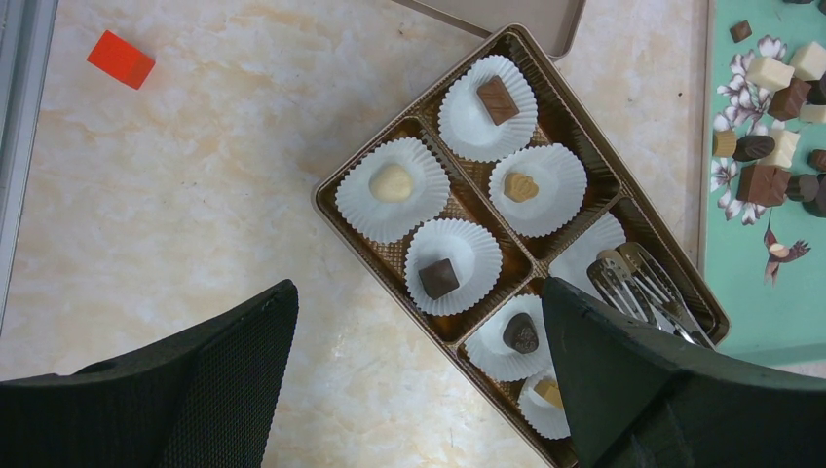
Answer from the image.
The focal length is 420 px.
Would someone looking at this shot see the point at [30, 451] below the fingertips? yes
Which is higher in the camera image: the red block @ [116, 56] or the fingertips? the red block @ [116, 56]
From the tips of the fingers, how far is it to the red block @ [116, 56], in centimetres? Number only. 28.3
